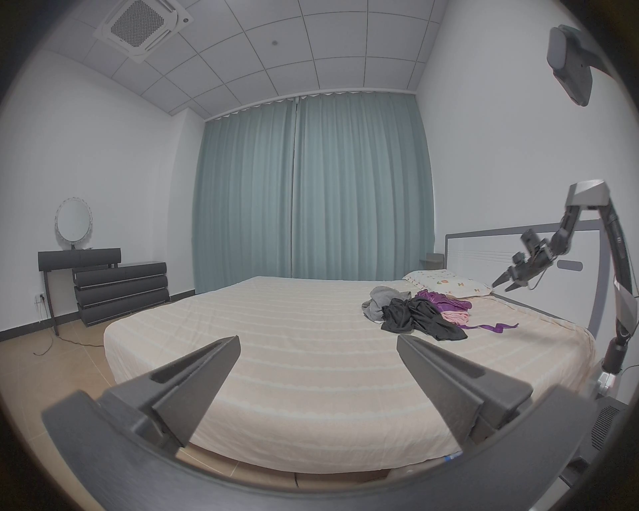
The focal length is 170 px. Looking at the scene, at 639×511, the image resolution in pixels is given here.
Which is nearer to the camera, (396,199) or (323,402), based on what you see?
(323,402)

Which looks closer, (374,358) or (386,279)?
(374,358)

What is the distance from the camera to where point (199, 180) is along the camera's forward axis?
86.42 inches

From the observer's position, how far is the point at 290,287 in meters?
1.32

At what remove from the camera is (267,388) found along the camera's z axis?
0.33 m

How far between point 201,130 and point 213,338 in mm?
3253

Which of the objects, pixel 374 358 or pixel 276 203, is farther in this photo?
pixel 276 203

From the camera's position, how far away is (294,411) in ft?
0.89

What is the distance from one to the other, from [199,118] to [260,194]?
1.92m

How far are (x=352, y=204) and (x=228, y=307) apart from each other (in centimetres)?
160.8

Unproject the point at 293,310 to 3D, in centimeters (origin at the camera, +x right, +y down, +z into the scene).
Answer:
(-12.8, 27.6, 84.5)

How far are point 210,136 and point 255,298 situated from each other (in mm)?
2811

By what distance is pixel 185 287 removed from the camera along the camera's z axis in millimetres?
2134

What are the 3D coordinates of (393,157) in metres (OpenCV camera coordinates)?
(0.885, -1.170, 1.783)

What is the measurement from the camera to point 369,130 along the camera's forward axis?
1797 mm

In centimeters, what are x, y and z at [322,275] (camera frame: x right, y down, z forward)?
(4.2, 23.4, 197.5)

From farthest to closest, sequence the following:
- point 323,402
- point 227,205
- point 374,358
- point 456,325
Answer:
point 227,205 → point 456,325 → point 374,358 → point 323,402

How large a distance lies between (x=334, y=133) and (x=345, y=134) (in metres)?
0.14

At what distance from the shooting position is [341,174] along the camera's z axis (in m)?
1.88

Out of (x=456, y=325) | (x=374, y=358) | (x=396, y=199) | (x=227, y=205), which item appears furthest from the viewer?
(x=227, y=205)

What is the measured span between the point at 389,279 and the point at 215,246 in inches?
91.28

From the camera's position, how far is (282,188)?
2.00 meters

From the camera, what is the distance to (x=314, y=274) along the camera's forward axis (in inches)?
78.28
